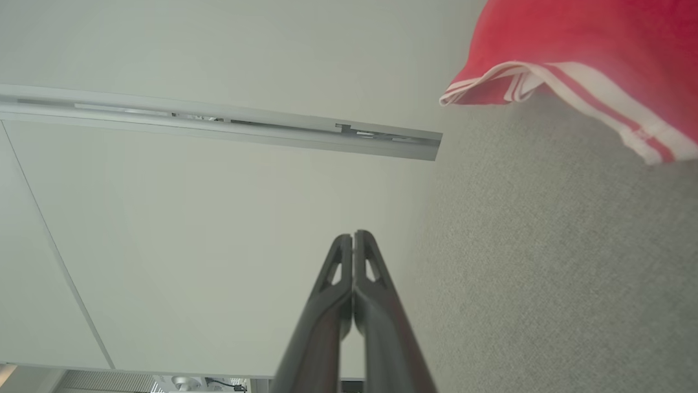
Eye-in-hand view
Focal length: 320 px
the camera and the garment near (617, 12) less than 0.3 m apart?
Yes.
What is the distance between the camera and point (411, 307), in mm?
In this image, the depth of point (411, 307) is roughly 469 mm.
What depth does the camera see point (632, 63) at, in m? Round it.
Point (632, 63) sits 0.12 m from the camera.
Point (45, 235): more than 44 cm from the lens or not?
Yes.
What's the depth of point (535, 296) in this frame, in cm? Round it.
From the viewpoint of this photo, point (535, 296) is 22 cm away.
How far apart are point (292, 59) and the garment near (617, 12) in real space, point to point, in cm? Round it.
Straight-line distance, point (292, 59) to the garment near (617, 12): 61 cm.
